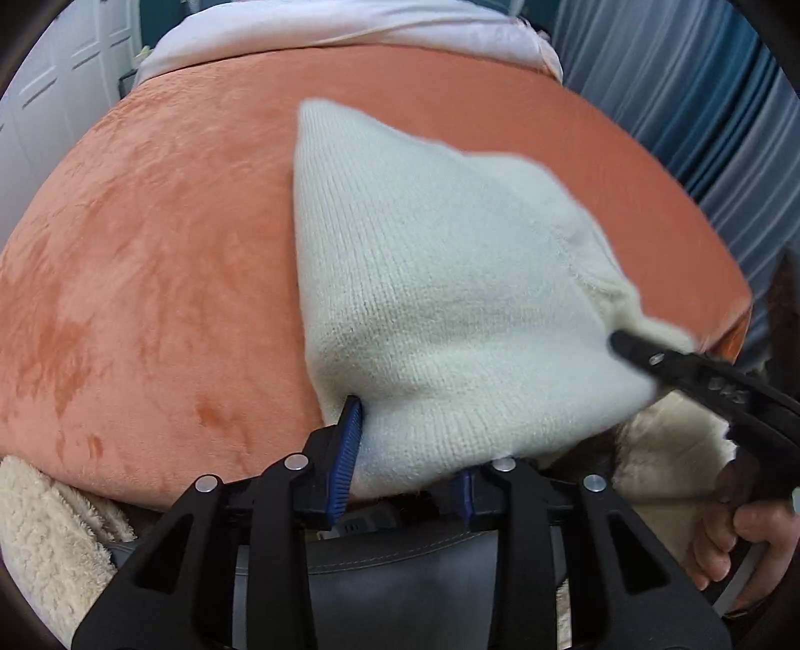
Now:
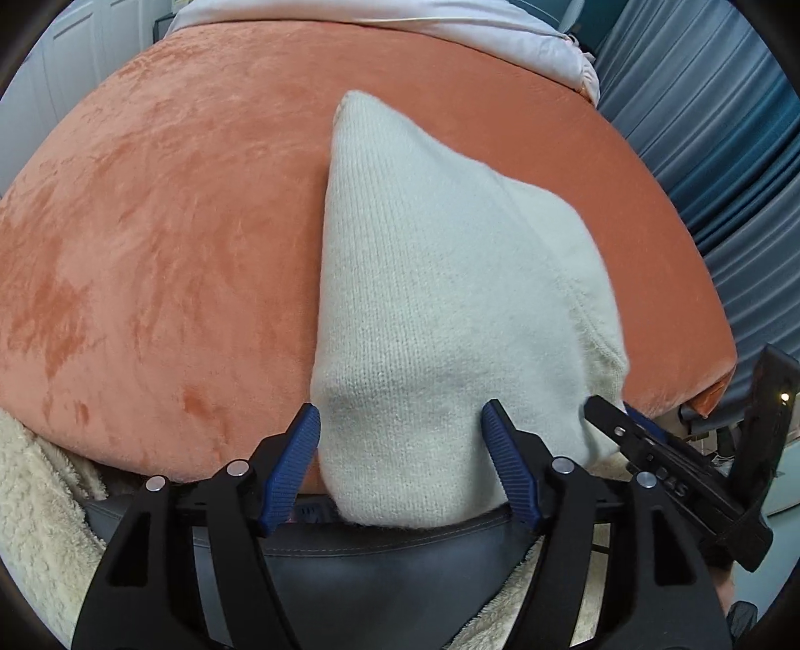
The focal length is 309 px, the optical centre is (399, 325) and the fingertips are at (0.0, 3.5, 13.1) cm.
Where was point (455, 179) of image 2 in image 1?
[415, 157]
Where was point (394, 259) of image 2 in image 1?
[365, 228]
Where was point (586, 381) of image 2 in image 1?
[601, 321]
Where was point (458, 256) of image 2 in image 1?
[429, 217]
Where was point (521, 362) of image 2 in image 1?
[518, 304]
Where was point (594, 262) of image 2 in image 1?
[573, 210]
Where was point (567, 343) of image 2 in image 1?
[565, 286]
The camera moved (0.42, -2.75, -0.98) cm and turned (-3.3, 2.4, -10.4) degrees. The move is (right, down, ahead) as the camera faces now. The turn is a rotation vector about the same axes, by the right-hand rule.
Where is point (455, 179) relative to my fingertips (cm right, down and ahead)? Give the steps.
Match in image 1: (415, 157)
Lens distortion: too large to triangulate
Depth by eye ≈ 19.1 cm
Right of the camera ≈ 3.8 cm
Down from the camera ≈ -9.9 cm
Offset = (right, down, depth) − fingertips = (3.8, -9.9, 19.1) − (0.0, 3.5, 13.1) = (3.8, -13.4, 6.0) cm
Between the fingers? no
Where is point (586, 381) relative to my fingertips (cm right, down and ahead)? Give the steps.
Match in image 1: (601, 321)
Lens distortion: significant, but it mostly cancels in the depth
With the camera's turn undone = (601, 321) rotated by (3.3, -2.4, 10.4) degrees = (582, 338)
Disparity in y = 338 − 381 = -43 px
Pixels from centre = 338 − 325 = 13 px
Depth = (focal length × move down − pixels from centre × move ahead) ÷ disparity = (309 × (-2.75) − 13 × (-0.98)) ÷ (-43) = (-849.75 − (-12.74)) ÷ (-43) = -837.01 ÷ (-43) = 19.5 cm
Right of the camera ≈ 13.8 cm
Down from the camera ≈ 4.1 cm
Offset = (right, down, depth) − fingertips = (13.8, 4.1, 19.5) − (0.0, 3.5, 13.1) = (13.8, 0.6, 6.4) cm
Between the fingers? no
